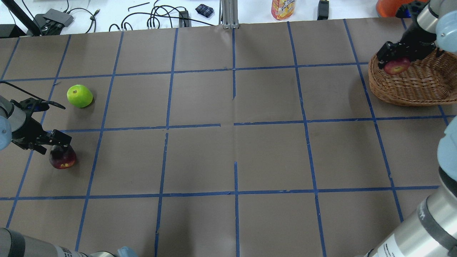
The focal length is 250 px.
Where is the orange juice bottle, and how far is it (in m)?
(280, 9), 1.161 m
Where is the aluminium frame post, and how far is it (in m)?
(230, 8), 0.975 m
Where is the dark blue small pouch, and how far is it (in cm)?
(206, 11), 120.6 cm
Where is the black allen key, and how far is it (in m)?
(144, 4), 1.285 m
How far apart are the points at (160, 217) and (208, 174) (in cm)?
19.6
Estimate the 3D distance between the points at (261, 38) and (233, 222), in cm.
72.7
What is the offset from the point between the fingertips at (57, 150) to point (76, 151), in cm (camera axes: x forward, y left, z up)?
3.9, -4.0, -0.5
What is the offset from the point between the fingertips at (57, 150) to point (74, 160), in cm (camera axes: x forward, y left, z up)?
0.4, -5.2, -3.2
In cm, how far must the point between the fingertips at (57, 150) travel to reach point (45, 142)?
8.6
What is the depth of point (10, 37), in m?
1.130
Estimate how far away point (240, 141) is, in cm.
85.6
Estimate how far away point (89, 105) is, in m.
0.946
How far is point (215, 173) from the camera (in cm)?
81.4
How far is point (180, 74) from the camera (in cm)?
98.9
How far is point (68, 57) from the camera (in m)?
1.054
